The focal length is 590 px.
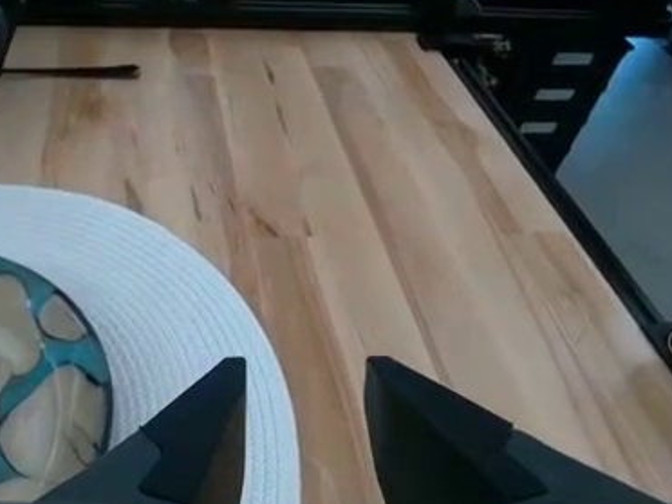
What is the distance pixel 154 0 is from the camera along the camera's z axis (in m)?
0.55

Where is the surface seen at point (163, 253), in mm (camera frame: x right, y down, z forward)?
(-105, 1, 346)

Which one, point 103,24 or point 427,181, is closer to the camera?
point 427,181

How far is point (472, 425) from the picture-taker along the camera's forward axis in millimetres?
78

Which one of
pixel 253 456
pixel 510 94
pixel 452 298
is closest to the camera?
pixel 253 456

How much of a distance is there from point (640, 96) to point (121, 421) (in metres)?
2.74

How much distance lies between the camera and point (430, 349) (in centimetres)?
33.7

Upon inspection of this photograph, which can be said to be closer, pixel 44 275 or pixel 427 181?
pixel 44 275

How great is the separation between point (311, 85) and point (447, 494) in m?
0.49

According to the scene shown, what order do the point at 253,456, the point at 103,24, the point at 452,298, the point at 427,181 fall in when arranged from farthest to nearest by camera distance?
the point at 103,24
the point at 427,181
the point at 452,298
the point at 253,456

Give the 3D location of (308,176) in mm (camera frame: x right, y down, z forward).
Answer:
(-22, -55, 431)

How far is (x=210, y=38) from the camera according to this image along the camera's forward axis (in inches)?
21.94

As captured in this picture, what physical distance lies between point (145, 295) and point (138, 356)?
42 mm

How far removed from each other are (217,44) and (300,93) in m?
0.11

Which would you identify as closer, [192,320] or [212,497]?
[212,497]

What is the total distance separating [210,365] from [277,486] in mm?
72

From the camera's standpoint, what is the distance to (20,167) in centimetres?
38.2

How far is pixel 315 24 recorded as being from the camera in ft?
1.97

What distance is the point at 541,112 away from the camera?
732 millimetres

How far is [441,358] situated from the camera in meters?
0.33

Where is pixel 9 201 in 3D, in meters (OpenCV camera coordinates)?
(-0.210, -0.033, 0.353)

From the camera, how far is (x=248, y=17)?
22.71 inches

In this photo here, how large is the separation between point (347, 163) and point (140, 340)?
0.22 metres
